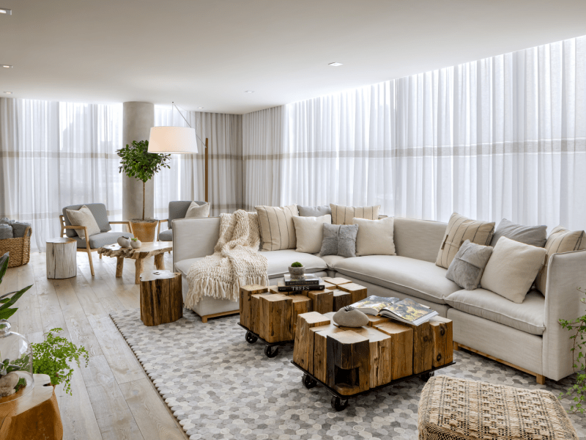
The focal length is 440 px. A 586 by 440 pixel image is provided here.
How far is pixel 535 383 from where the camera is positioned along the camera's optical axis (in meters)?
2.72

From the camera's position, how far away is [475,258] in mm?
3281

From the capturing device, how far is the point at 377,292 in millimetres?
3920

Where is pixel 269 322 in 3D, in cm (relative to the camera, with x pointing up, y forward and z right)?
(-71, 303, -16)

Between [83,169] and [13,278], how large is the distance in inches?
105

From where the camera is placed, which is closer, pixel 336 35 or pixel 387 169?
pixel 336 35

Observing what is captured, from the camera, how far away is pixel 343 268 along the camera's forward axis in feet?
14.0

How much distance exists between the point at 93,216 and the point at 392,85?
4.29 m

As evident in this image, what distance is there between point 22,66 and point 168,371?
12.6 ft

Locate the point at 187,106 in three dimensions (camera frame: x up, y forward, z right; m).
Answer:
(1.95, 7.52, -1.81)

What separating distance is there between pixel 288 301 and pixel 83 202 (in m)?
5.67

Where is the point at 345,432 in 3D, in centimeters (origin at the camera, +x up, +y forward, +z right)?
(-106, 218, 26)

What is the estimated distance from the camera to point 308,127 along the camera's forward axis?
6.77 m

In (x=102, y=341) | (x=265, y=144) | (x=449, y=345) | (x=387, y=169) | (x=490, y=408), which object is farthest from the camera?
(x=265, y=144)

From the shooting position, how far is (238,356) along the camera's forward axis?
309 cm

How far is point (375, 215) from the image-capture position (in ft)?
16.0

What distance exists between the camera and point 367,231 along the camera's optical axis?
4582mm

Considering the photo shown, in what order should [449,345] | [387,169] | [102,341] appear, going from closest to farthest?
[449,345], [102,341], [387,169]

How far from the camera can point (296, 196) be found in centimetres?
720

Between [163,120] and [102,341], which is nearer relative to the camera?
[102,341]

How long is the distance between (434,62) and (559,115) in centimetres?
128

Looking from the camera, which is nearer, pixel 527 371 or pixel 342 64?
pixel 527 371

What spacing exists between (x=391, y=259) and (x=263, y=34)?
236cm
